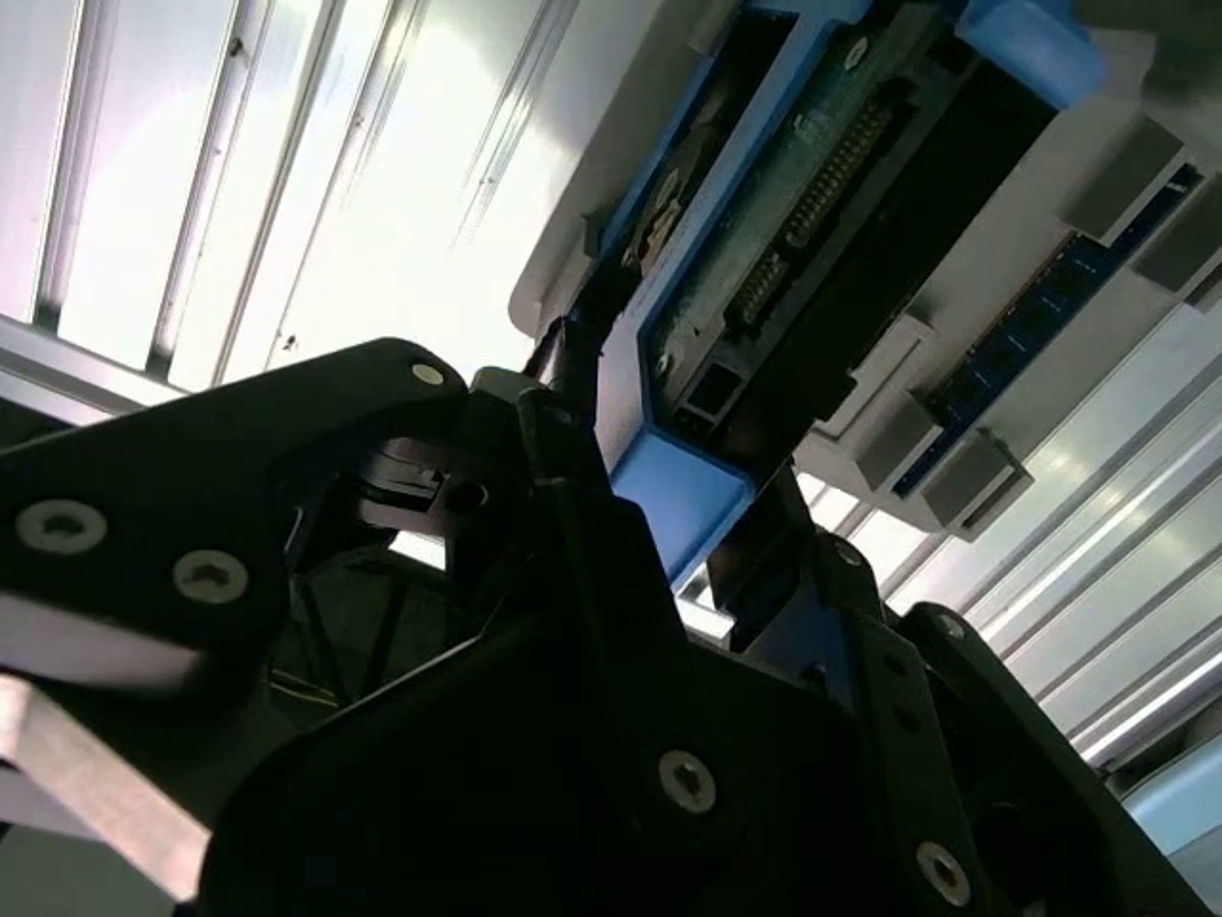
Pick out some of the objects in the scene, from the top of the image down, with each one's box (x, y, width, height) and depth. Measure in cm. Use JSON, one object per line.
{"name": "light blue plastic part", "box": [957, 0, 149, 109], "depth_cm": 8.6}
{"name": "light blue plastic part", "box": [613, 428, 141, 157], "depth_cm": 12.1}

